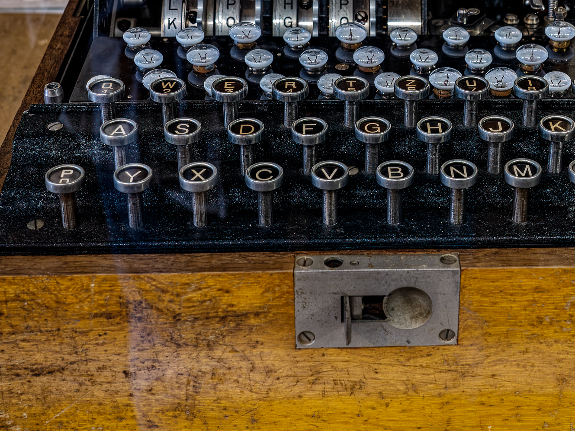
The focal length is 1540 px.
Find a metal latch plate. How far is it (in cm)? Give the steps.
Pixel: (376, 301)
Edge pixels: (295, 302), (459, 298)
Size in the image = √((459 - 295)² + (302 - 298)²) = 164 px
True size ≈ 6.1 cm
Depth = focal length · true size / size in the image = 1540 · 6.1 / 164 = 57.3 cm
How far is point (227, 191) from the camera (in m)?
0.594
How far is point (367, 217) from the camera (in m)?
0.591
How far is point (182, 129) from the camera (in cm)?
59.9
